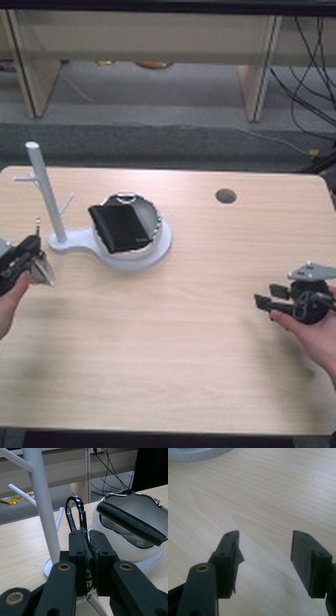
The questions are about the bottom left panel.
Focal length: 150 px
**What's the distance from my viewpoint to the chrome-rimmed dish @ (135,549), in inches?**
9.3 in.

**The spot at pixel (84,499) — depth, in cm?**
192.3 cm.

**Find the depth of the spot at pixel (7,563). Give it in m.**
0.305 m.

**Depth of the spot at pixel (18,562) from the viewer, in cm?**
30.7 cm.

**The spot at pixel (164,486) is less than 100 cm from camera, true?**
Yes.

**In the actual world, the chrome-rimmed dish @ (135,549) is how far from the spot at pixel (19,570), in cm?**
21.7 cm.

